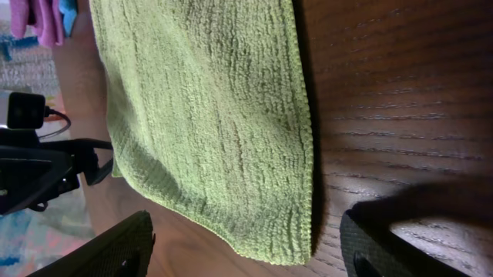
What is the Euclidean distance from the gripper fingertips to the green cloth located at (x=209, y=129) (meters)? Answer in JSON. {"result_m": 0.071}
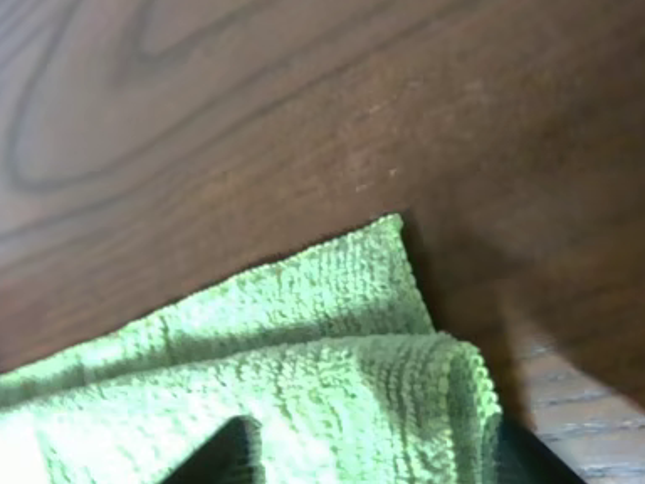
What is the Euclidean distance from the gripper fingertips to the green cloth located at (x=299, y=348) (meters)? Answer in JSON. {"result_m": 0.041}
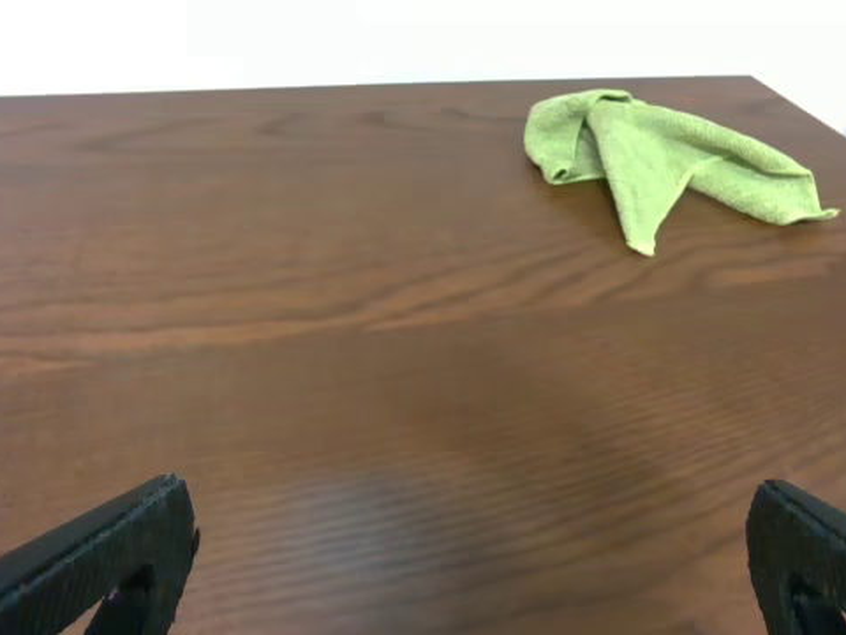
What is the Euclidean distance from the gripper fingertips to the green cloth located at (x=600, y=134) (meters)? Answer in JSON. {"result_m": 0.393}
